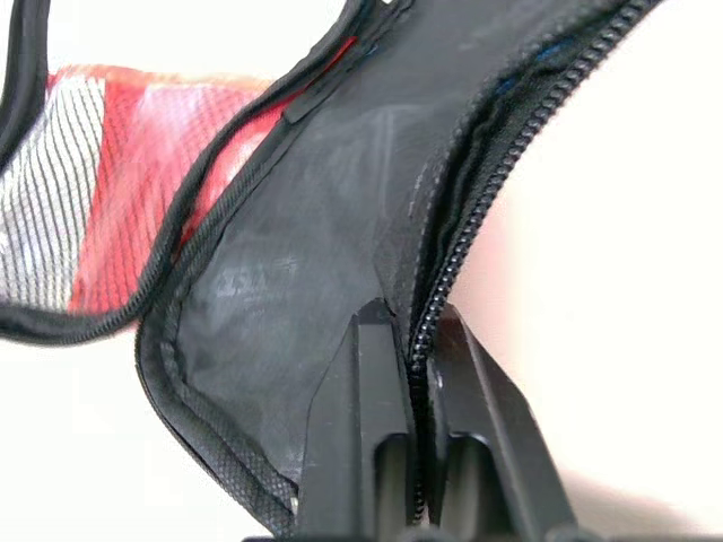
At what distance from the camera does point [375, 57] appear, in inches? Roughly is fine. 7 inches.
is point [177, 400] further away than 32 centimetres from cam No.
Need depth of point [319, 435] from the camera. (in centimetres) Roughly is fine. 6 centimetres.
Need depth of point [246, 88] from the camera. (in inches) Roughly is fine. 7 inches.
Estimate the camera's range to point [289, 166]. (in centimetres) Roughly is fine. 16 centimetres.
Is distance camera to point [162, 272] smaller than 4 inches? No.
